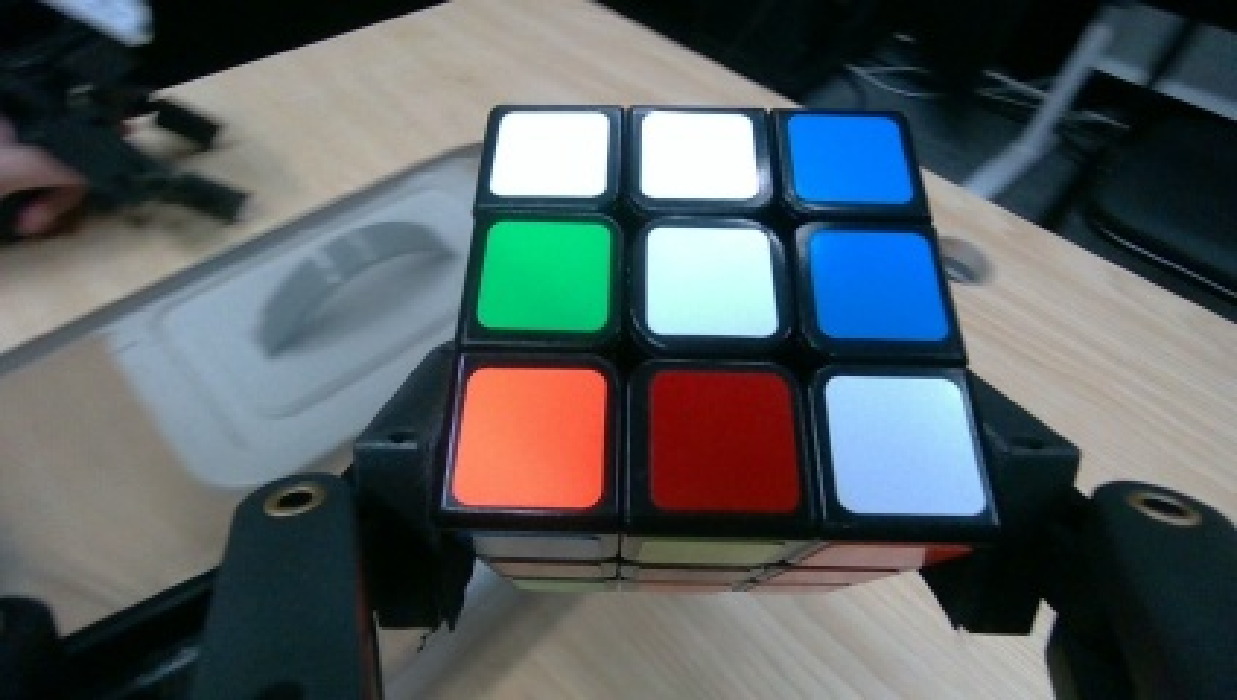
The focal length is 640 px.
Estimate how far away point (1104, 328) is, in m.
0.408
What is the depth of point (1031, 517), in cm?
7.3
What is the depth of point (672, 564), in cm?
8.0
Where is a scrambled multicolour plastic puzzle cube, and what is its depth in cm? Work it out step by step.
Position in the image: (716, 433)
Edges: (459, 348), (961, 348)
Apparent size = 961 − 459 = 502 px
Physical size ≈ 5.9 cm
Depth = focal length × physical size ÷ apparent size = 640 × 5.9 ÷ 502 = 7.5 cm
